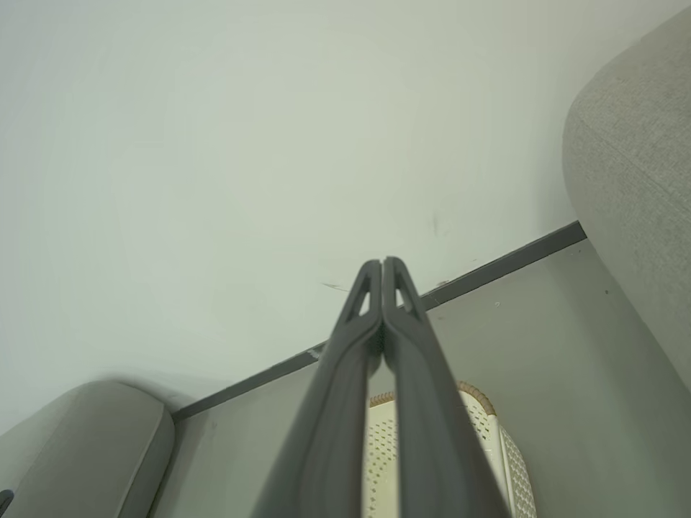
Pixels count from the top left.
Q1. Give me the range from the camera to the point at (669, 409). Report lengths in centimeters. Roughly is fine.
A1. Approximately 40 centimeters.

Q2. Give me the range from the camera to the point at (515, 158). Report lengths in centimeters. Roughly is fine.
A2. Approximately 54 centimeters.

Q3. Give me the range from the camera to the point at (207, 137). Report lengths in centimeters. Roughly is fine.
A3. Approximately 58 centimeters.

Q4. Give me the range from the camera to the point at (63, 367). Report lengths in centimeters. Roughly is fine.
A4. Approximately 113 centimeters.

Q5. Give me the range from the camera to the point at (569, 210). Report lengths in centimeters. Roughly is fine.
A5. Approximately 60 centimeters.

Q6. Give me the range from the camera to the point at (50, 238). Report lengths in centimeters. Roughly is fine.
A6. Approximately 76 centimeters.

